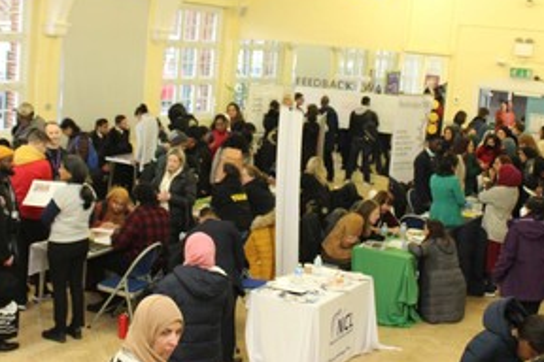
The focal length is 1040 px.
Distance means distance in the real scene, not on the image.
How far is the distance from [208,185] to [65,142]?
6.92 feet

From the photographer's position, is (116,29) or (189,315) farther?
(116,29)

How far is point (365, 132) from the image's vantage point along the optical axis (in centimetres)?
1727

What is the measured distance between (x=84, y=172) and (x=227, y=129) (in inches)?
192

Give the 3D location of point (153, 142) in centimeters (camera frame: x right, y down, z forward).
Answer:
(-155, -51, 1363)

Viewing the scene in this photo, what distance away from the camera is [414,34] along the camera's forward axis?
18732 millimetres

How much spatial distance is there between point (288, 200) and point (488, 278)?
2.89 m

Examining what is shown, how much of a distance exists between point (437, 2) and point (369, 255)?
10115mm

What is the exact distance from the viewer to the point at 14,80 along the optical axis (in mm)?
14155

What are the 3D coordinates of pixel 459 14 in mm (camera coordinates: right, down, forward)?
(3277, -2914, 18320)

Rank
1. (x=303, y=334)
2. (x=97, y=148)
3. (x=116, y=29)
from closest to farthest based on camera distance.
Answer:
1. (x=303, y=334)
2. (x=97, y=148)
3. (x=116, y=29)

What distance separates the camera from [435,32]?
18.6 meters

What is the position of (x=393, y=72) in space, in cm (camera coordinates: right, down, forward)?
(219, -195, 1886)

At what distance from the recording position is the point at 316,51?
2016 cm

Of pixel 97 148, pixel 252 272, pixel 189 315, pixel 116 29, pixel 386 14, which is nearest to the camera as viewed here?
pixel 189 315

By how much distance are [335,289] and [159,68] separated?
9.76 m

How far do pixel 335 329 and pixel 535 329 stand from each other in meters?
3.69

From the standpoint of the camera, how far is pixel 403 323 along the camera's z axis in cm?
942

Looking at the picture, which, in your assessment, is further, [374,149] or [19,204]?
[374,149]

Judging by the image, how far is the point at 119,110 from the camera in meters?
16.3

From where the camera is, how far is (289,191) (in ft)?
29.2

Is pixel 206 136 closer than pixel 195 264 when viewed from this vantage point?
No

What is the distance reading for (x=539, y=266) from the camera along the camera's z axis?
27.6ft
